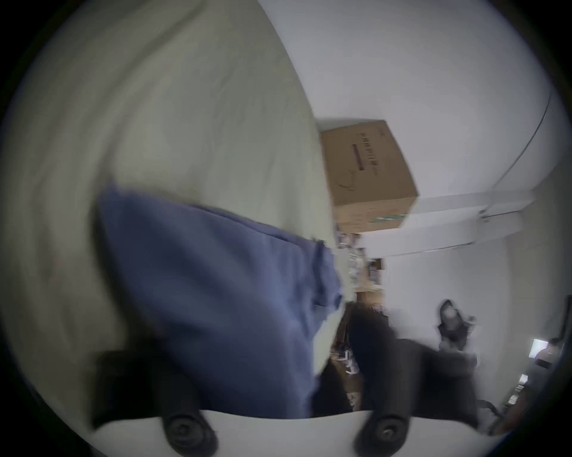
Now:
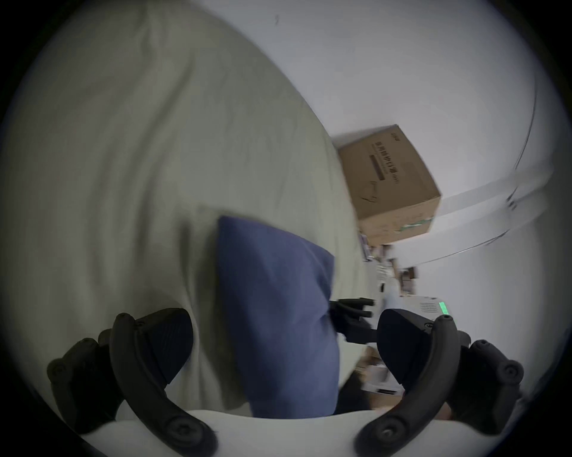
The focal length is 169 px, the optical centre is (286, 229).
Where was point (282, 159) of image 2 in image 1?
[273, 132]
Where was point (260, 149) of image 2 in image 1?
[252, 117]
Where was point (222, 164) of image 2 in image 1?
[211, 124]
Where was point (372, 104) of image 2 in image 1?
[365, 96]
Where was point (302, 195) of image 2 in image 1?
[288, 173]
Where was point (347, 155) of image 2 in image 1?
[329, 140]
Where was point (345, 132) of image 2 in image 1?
[331, 118]
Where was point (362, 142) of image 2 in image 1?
[347, 130]
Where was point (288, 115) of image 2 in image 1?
[281, 90]
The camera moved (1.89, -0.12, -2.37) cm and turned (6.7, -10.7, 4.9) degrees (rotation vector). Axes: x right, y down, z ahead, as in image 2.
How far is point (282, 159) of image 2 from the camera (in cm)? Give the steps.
In image 1: (273, 132)
Lens distortion: too large to triangulate
Estimated depth: about 26.8 cm
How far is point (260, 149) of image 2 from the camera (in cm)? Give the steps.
In image 1: (252, 117)
Lens distortion: too large to triangulate
Estimated depth: about 22.0 cm
